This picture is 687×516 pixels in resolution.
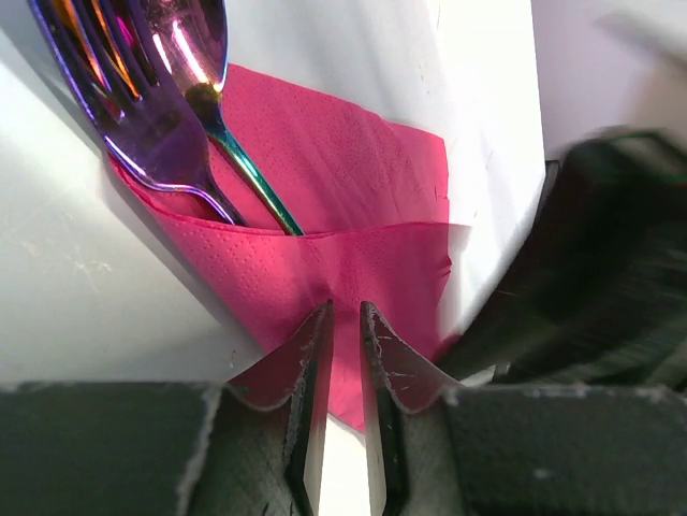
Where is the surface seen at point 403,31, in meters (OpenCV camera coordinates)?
(0.027, -0.112, 0.210)

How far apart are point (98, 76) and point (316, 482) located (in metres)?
0.100

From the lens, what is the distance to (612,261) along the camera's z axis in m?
0.128

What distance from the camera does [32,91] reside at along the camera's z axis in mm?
82

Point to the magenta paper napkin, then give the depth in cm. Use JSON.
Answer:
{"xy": [354, 184], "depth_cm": 17.5}

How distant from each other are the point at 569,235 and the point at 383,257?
74 millimetres

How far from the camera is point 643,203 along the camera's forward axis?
0.398ft

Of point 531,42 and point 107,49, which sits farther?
point 531,42

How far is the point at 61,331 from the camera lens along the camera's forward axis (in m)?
0.088

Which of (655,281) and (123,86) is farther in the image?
(655,281)

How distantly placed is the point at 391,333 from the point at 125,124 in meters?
0.082

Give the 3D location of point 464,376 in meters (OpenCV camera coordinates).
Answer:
(0.047, 0.049, 0.169)

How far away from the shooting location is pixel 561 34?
1.803 ft

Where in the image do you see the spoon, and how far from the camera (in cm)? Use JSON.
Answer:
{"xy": [199, 49], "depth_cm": 10.5}

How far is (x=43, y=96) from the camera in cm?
8.3

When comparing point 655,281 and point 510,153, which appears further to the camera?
point 510,153

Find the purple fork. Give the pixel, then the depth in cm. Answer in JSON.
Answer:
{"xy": [129, 108], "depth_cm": 9.3}

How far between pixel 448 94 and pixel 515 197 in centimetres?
21.5

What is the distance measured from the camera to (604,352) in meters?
0.131

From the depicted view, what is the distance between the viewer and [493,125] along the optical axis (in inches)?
13.98
